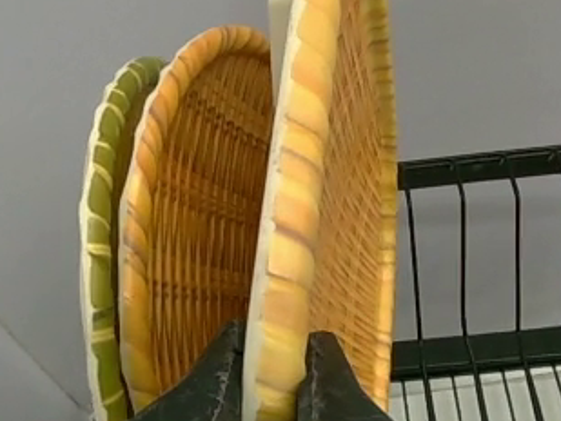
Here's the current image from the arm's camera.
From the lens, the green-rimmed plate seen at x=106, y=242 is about 16.2 centimeters away.
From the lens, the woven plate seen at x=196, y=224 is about 21.2 centimeters away.
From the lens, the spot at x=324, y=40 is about 13.7 centimeters away.
